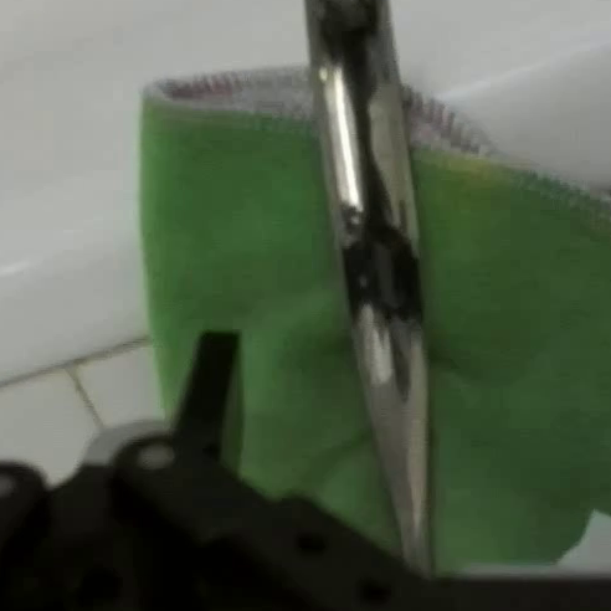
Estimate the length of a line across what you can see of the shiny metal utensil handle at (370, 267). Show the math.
Real size ≈ 1.4 cm
Edges: (343, 271), (420, 260)
Size in pixels = √((420 - 343)² + (271 - 260)²) = 78 px
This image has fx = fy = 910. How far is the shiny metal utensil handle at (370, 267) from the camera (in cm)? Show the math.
Depth = focal length · real size / size in pixels = 910 · 1.4 / 78 = 16.3 cm
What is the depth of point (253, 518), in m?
0.096
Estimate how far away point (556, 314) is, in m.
0.180
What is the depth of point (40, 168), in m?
0.186
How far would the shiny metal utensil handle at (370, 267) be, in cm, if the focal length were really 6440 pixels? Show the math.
Depth = focal length · real size / size in pixels = 6440 · 1.4 / 78 = 115.6 cm
